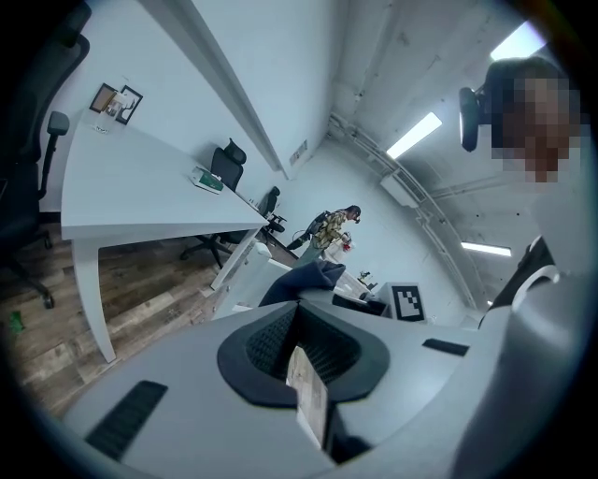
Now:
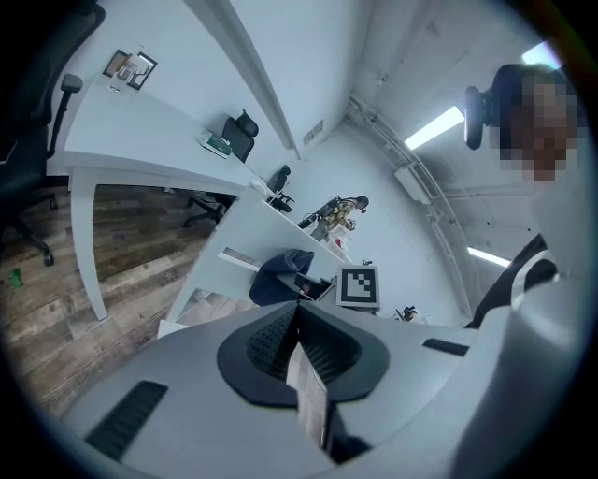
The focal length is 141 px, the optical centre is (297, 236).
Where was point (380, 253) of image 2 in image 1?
[377, 261]
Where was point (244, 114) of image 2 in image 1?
[231, 143]
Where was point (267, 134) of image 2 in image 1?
[254, 158]
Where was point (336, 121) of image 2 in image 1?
[319, 139]
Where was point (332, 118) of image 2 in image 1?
[315, 136]
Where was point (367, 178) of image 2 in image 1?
[354, 190]
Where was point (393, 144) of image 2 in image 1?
[376, 155]
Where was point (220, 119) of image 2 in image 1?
[208, 149]
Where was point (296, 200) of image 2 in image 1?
[288, 219]
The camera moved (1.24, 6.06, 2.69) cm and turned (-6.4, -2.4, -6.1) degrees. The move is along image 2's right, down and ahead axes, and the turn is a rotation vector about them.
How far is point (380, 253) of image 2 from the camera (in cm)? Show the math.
In image 1: (377, 261)
Lens distortion: too large to triangulate
Estimated depth ≈ 315.9 cm
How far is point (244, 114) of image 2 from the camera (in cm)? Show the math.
In image 1: (231, 143)
Lens distortion: too large to triangulate
Estimated depth ≈ 99.6 cm
